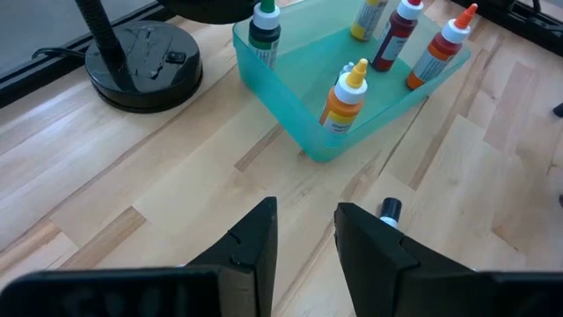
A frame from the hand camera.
> To reach the teal tray at (x=318, y=47), which way would the black round-based stand at (x=147, y=79) need to slide across the image, right or left?
right
> To line up with the gripper, should the dark red bottle travel right or left across the picture?
left
> On screen, relative to the black round-based stand at (x=147, y=79), is the dark red bottle up or down?
up
